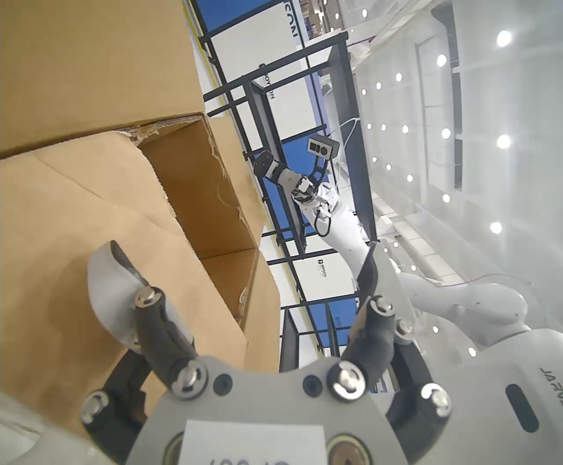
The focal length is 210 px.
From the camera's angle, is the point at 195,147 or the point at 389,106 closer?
the point at 195,147

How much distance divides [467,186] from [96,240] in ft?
18.434

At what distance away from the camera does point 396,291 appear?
0.306 ft

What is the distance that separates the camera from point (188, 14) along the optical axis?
2214mm

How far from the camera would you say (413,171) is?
4636 mm

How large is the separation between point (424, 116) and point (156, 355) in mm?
5733

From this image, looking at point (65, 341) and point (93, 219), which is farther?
point (93, 219)

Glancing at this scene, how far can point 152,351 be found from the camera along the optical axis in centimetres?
6.8

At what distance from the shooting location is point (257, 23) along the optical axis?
223.4 centimetres

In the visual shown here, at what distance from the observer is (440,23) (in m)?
3.095

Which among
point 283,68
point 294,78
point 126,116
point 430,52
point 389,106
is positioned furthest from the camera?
point 389,106

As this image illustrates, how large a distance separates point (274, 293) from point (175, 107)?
0.320 m

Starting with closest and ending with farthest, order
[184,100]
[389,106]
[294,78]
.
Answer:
[184,100] < [294,78] < [389,106]

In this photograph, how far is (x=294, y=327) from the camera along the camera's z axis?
179.1cm

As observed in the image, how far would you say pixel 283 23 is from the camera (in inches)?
86.75

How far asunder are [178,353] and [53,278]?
2.63 inches

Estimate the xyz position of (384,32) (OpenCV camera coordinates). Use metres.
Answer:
(2.150, -3.802, 3.626)

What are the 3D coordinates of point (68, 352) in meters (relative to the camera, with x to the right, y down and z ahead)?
(-0.086, 0.049, 0.083)

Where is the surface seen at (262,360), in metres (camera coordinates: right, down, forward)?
(-0.009, 0.162, 0.272)

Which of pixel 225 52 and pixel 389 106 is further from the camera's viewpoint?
pixel 389 106

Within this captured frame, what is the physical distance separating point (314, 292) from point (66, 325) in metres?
3.868

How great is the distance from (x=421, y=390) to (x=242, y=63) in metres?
3.214

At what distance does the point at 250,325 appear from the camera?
26.7 cm
